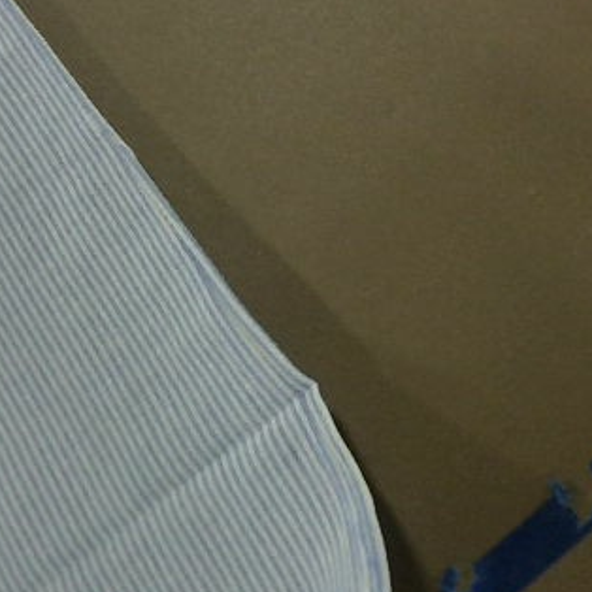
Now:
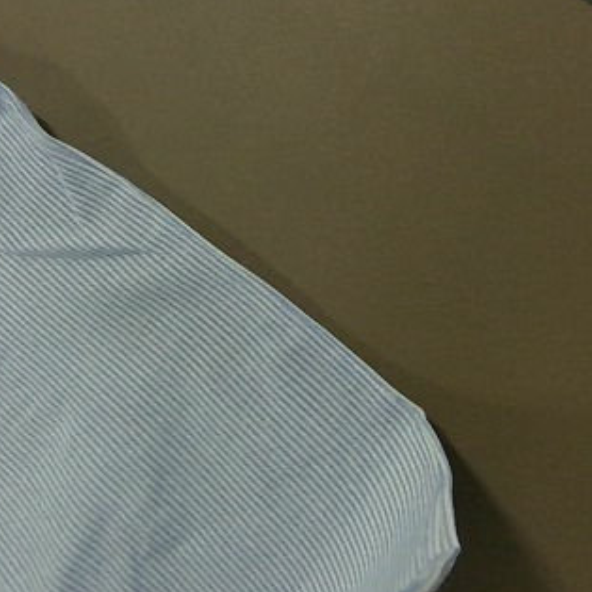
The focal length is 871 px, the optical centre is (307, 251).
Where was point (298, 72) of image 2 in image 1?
out of view
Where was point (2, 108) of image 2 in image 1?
out of view
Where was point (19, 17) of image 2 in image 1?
out of view
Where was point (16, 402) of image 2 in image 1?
out of view
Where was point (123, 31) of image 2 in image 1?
out of view
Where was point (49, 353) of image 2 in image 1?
out of view
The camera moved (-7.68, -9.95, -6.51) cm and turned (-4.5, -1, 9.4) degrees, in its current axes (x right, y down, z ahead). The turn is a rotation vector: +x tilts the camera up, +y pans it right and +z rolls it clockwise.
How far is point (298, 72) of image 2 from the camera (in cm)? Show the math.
In image 1: out of view, so can't triangulate
Depth by eye ≈ 31.1 cm
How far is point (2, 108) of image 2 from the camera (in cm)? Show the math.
In image 1: out of view, so can't triangulate
Depth by eye ≈ 34.4 cm
